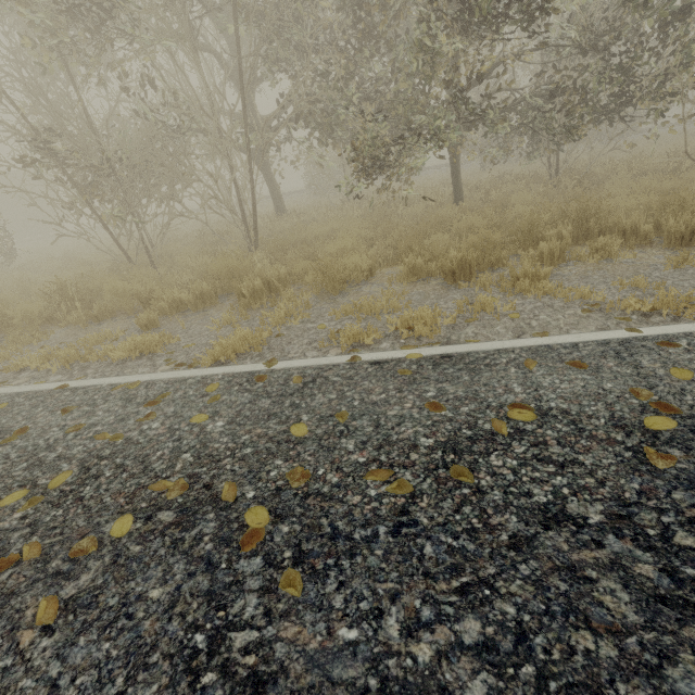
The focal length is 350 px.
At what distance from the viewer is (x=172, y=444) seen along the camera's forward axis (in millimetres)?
2387

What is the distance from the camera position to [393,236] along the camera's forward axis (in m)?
7.48

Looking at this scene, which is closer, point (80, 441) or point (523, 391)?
point (523, 391)

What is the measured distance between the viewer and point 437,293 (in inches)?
186

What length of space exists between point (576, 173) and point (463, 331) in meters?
10.1

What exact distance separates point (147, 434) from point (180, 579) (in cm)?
134

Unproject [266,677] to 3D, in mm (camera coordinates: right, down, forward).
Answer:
(-266, 1085, 1144)

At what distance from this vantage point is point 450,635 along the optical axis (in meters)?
1.16

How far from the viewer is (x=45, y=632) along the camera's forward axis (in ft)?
4.54

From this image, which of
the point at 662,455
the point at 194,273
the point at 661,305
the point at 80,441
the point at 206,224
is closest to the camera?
the point at 662,455

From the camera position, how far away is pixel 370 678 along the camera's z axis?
1.10 m

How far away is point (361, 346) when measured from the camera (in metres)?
3.64

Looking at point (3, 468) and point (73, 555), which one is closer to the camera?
point (73, 555)

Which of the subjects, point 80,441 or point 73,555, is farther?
point 80,441

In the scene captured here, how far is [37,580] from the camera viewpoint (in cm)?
160

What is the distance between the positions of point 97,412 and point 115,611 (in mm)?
2061

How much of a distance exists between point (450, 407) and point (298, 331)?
2505 mm

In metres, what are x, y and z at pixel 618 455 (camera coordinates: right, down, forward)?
(1.34, 0.53, 1.72)

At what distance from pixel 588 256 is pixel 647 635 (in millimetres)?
5102

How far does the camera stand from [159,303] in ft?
18.2

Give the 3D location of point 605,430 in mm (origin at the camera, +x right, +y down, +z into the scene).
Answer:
(1395, 449, 1879)

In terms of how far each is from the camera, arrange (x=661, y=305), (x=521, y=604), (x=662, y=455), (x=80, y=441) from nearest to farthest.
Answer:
(x=521, y=604)
(x=662, y=455)
(x=80, y=441)
(x=661, y=305)

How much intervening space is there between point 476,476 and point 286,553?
97cm
